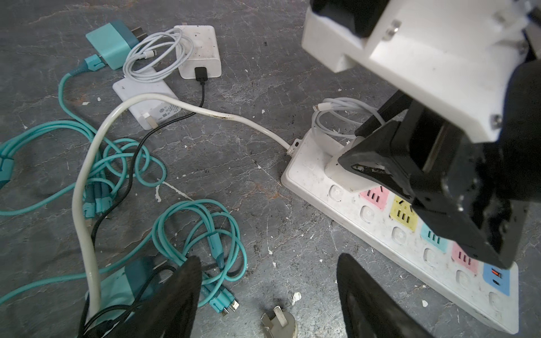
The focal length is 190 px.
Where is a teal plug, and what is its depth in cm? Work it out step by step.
Pixel: (113, 44)
Edges: (99, 54), (129, 29)
Size in pixels = sqrt((129 - 99)**2 + (54 - 29)**2) = 39 px
True size ~ 4.8 cm
Distance from the camera = focal length * true size / size in pixels = 190 * 4.8 / 39 = 23.4 cm
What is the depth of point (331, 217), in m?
0.23
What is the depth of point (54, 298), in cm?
16.7
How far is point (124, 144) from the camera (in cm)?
22.1
